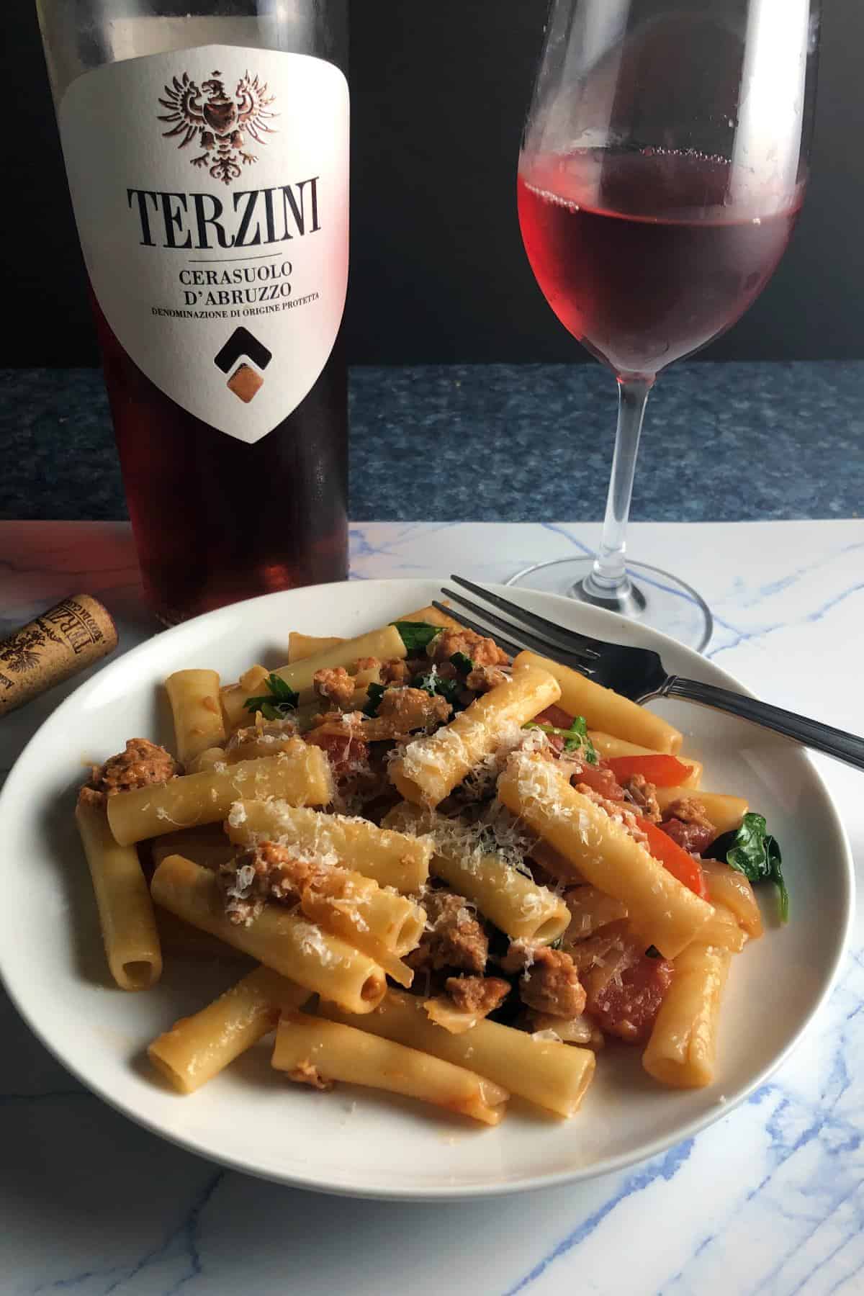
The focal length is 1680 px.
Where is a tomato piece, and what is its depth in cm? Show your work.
Pixel: (632, 998)
Edge pixels: (606, 1033), (662, 959)
Span in pixels = sqrt((662 - 606)**2 + (1033 - 959)**2) = 93 px
Real span ~ 2.3 cm
Depth = focal length * real span / span in pixels = 1680 * 2.3 / 93 = 41.5 cm
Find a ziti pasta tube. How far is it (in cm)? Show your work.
Pixel: (484, 1053)
Edge pixels: (322, 1004), (588, 1083)
Span in pixels = sqrt((588 - 322)**2 + (1083 - 1004)**2) = 277 px
Real span ~ 6.6 cm
Depth = focal length * real span / span in pixels = 1680 * 6.6 / 277 = 40.0 cm
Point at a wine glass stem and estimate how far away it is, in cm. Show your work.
Pixel: (619, 494)
Edge pixels: (604, 597), (638, 377)
Span in pixels = sqrt((638 - 604)**2 + (597 - 377)**2) = 223 px
Real span ~ 7.8 cm
Depth = focal length * real span / span in pixels = 1680 * 7.8 / 223 = 58.8 cm
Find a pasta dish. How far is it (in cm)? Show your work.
Pixel: (428, 873)
Edge pixels: (81, 826), (785, 914)
Span in pixels = sqrt((785 - 81)**2 + (914 - 826)**2) = 709 px
Real span ~ 18.1 cm
Depth = focal length * real span / span in pixels = 1680 * 18.1 / 709 = 42.9 cm
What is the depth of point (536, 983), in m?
0.408
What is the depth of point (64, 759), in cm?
47.0
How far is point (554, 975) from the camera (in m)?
0.405
